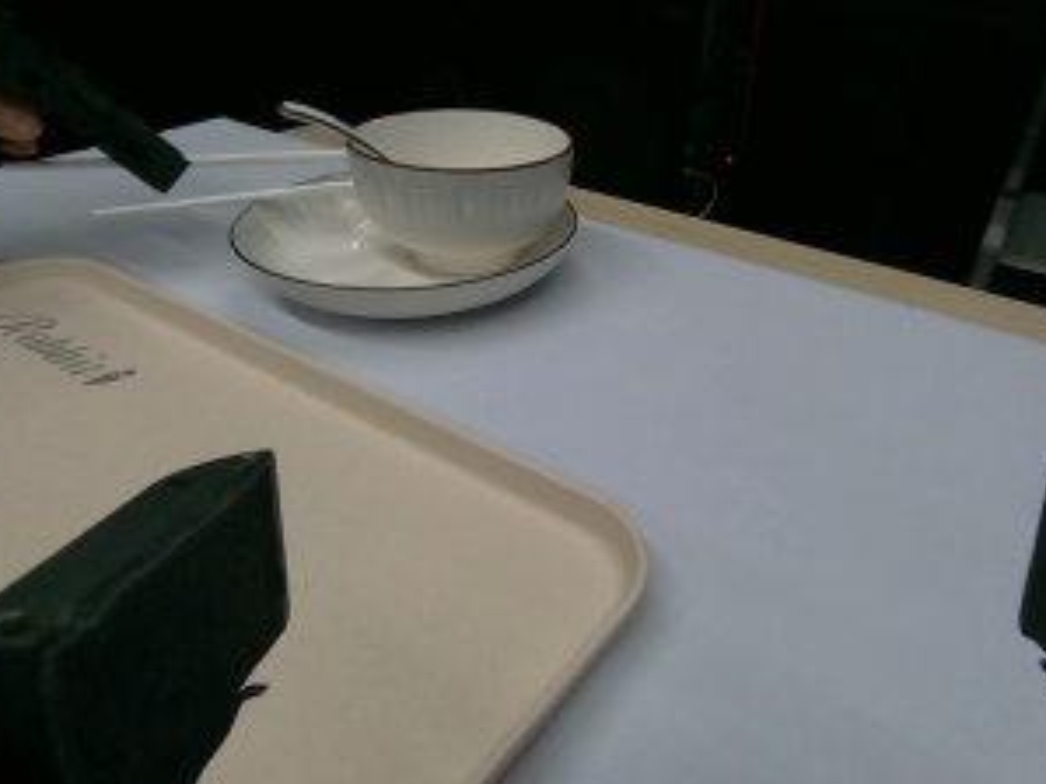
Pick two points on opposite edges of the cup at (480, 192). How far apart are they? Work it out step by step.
Physical size ≈ 10.3 cm
Endpoints: (355, 192), (564, 192)
Size in the image = 564 - 355 = 209 px
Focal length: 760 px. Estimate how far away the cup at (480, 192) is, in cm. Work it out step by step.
Depth = focal length · physical size / size in the image = 760 · 10.3 / 209 = 37.5 cm
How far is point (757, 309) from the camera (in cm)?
38.8
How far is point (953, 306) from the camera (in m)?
0.406
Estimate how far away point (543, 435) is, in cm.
30.1
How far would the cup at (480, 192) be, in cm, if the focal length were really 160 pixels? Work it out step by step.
Depth = focal length · physical size / size in the image = 160 · 10.3 / 209 = 7.9 cm
